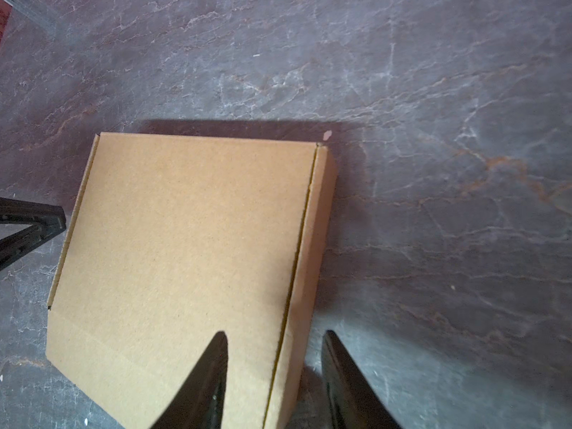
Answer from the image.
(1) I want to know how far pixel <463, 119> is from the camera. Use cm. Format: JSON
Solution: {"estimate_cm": 14.4}
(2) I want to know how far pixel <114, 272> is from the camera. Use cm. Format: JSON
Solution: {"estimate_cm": 16.6}
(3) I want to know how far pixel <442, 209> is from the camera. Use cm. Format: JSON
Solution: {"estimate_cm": 14.1}
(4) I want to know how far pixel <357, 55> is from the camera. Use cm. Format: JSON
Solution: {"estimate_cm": 17.2}
